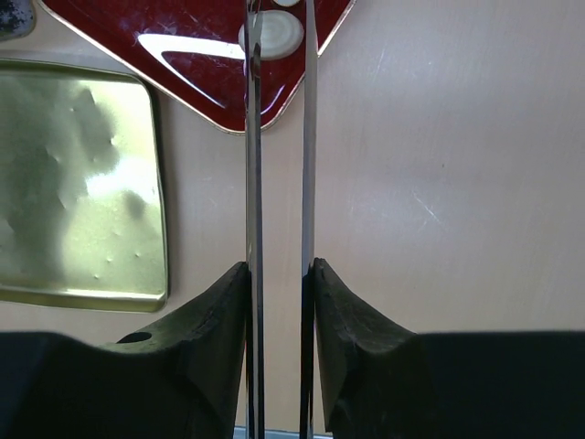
The spot at 564,20 is at a depth of 0.211 m.
Depth-wise, of the spot at 49,284 and the spot at 319,153, the nearer is the spot at 319,153.
The camera is separated from the spot at 126,182 by 0.257 m.
As the crow flies, the spot at 49,284 to the spot at 319,153 is 0.241 m.
By my estimate, the spot at 35,238 is 0.276 m from the camera.
The depth of the spot at 565,236 is 0.260 m.
The camera sees the spot at 125,206 at a depth of 0.263 m.
Measured in 3D, the distance from the spot at 125,206 to the spot at 126,182 is 0.018 m.
